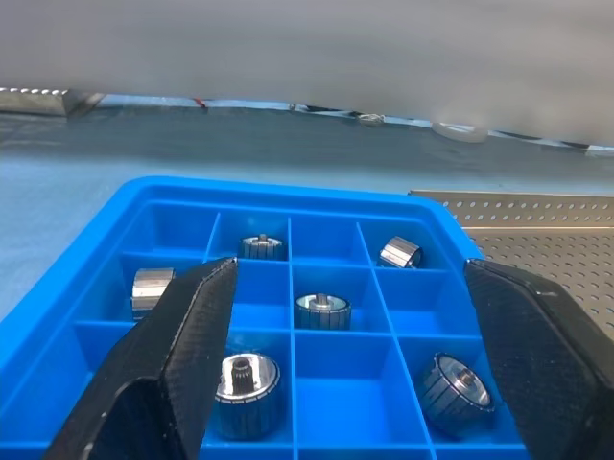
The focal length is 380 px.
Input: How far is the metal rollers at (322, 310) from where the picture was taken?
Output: 21.1 centimeters
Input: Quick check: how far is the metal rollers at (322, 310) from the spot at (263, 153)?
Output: 31.9 centimeters
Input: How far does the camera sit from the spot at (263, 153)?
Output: 48.6 centimeters
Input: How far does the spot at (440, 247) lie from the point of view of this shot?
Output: 25.7 centimeters
